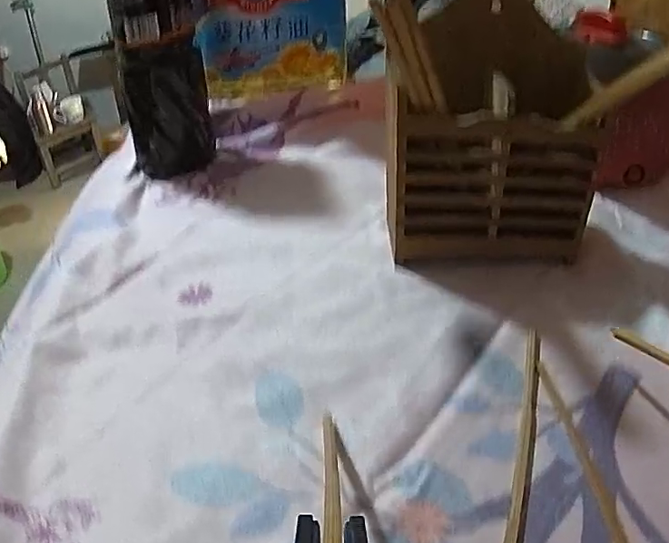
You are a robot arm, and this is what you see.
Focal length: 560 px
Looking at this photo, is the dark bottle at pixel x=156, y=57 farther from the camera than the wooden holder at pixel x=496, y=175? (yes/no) yes
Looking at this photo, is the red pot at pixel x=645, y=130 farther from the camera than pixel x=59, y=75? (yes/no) no
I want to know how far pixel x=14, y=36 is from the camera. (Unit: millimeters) around 2272 mm
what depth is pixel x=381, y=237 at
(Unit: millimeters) around 435 mm
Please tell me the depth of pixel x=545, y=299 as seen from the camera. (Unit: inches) around 14.8 in
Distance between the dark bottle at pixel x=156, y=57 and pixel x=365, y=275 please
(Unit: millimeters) around 273 mm
